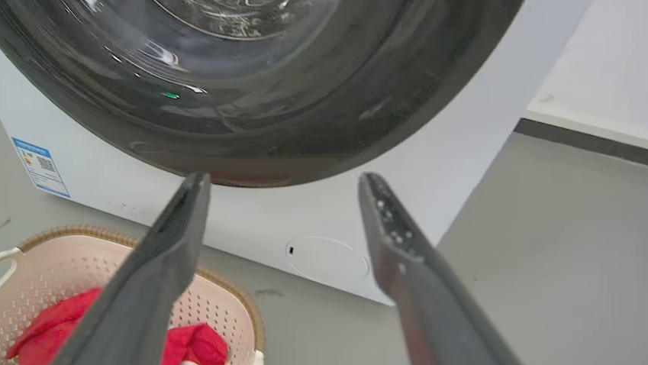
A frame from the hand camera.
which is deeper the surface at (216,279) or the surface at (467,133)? the surface at (216,279)
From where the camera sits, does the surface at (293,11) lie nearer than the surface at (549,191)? yes
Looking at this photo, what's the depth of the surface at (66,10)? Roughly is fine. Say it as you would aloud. three hundred thirty-two millimetres
